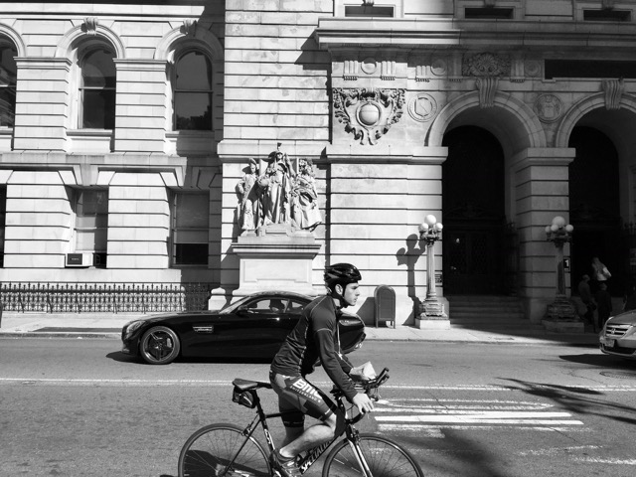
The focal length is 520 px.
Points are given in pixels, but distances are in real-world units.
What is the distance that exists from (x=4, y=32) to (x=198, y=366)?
17.7 meters

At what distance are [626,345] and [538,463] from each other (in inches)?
259

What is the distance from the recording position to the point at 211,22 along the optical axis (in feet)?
67.3

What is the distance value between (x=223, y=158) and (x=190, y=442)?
50.8 feet

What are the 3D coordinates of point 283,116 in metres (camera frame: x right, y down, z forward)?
(-1.23, -4.36, 18.72)

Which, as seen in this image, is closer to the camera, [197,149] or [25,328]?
[25,328]

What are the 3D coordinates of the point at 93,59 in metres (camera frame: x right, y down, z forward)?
(-9.00, -7.21, 21.02)

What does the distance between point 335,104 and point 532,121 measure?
702 centimetres

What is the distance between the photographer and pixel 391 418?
6.22 m

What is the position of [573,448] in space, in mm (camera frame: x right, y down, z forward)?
(2561, 2103, 5234)

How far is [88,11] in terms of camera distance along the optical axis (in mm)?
20328

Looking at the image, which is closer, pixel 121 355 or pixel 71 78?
pixel 121 355

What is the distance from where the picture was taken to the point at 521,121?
18641 millimetres

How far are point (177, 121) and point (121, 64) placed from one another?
2915mm

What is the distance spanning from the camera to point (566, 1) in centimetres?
1905

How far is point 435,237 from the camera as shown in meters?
17.5

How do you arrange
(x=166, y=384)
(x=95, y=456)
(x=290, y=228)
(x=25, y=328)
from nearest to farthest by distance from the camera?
(x=95, y=456) < (x=166, y=384) < (x=25, y=328) < (x=290, y=228)

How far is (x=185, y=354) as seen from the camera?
32.6 ft

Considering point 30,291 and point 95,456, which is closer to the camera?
point 95,456

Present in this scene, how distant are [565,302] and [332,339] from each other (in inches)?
621

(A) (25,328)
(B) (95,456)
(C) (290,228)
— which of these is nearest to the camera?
(B) (95,456)

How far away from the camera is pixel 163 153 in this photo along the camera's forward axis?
789 inches

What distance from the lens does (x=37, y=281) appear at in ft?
63.2
